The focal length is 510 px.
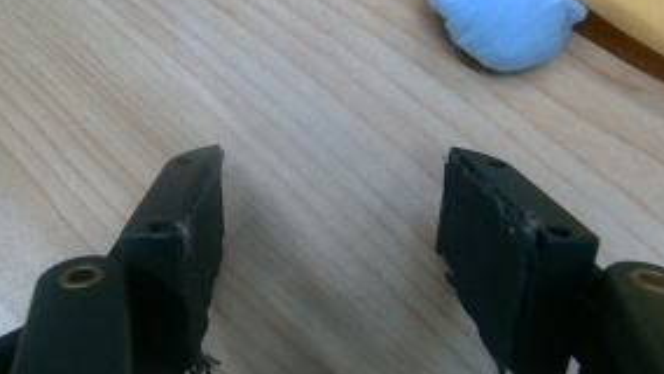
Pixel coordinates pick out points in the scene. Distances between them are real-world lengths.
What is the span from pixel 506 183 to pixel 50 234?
9.3 cm

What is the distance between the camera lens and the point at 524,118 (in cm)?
12.9

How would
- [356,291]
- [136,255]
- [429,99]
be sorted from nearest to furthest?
[136,255]
[356,291]
[429,99]

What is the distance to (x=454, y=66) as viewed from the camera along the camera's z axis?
13.4 cm

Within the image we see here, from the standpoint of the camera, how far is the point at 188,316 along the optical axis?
0.228 feet

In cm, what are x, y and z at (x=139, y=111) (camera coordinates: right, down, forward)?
(-4.8, -1.9, 12.1)

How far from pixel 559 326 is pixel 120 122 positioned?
10.1cm

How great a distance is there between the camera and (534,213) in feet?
0.241

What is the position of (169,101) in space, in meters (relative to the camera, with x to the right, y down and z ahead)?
(-0.041, -0.021, 0.123)

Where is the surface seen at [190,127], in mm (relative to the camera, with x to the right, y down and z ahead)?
(-34, -14, 120)

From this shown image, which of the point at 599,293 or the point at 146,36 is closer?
the point at 599,293

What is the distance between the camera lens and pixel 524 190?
80 millimetres

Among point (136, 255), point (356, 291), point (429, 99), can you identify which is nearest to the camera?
point (136, 255)

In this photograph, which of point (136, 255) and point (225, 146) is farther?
point (225, 146)

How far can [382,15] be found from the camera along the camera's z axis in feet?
0.458

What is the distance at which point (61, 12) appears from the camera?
132mm

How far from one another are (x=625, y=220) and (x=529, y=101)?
1.38 inches

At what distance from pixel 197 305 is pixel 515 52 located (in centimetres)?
9.5

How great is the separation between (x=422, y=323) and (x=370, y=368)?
14mm

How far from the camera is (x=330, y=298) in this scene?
10.7 cm

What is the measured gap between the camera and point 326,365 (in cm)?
10.1

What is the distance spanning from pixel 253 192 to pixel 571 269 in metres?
0.067

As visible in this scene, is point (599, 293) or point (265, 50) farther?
point (265, 50)
